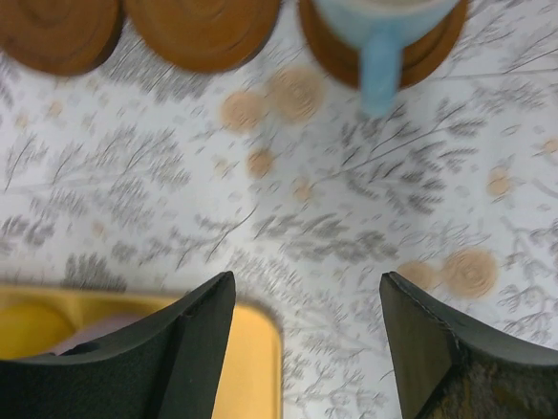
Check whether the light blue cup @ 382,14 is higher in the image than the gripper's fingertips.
Yes.
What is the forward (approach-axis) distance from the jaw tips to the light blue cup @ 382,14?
Roughly 0.079 m ahead of the tips.
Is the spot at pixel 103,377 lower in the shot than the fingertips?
Yes.
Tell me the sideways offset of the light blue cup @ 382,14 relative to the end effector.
Something like 0.029 m to the right.
